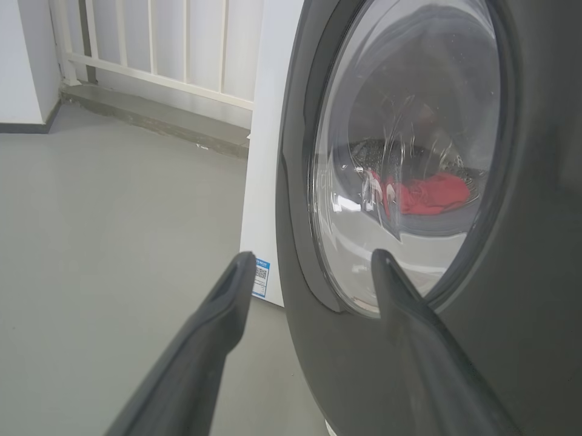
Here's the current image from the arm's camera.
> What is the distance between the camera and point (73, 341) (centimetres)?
58 centimeters
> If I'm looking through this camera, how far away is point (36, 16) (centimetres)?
114 centimeters
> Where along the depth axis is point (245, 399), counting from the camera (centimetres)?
54 centimeters
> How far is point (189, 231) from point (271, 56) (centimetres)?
63 centimeters
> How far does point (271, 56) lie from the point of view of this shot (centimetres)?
43 centimeters
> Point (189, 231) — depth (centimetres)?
92 centimeters
